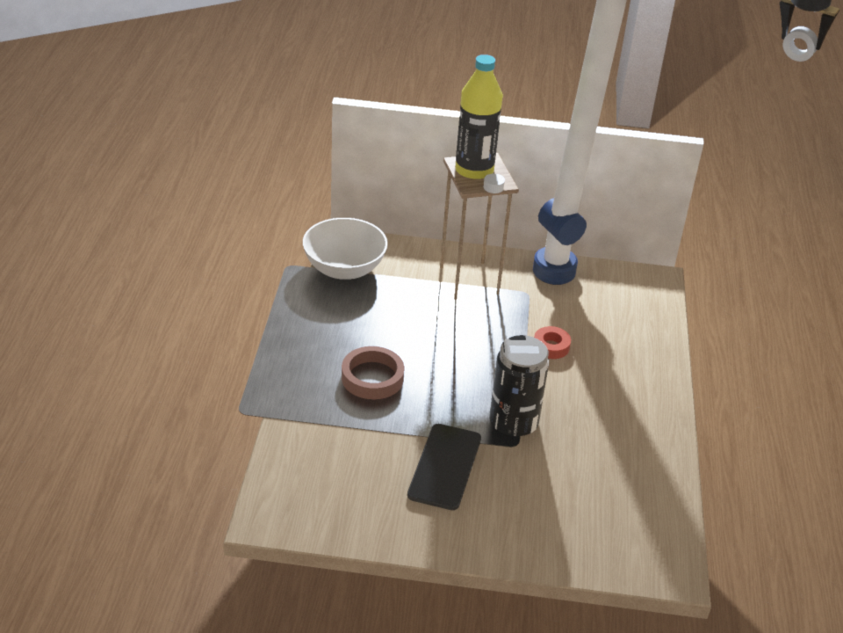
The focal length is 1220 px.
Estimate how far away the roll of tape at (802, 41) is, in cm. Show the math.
True size ~ 5.9 cm
Edges: (788, 56), (812, 32)
Size in pixels = sqrt((812 - 788)**2 + (56 - 32)**2) = 34 px
Depth = focal length * true size / size in pixels = 1220 * 5.9 / 34 = 211.7 cm
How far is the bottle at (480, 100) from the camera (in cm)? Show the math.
True size ~ 20.4 cm
Edges: (474, 177), (485, 55)
Size in pixels = sqrt((485 - 474)**2 + (177 - 55)**2) = 122 px
Depth = focal length * true size / size in pixels = 1220 * 20.4 / 122 = 204.0 cm
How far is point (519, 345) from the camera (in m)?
1.802
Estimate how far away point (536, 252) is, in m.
2.179
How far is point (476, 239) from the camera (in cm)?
241.8
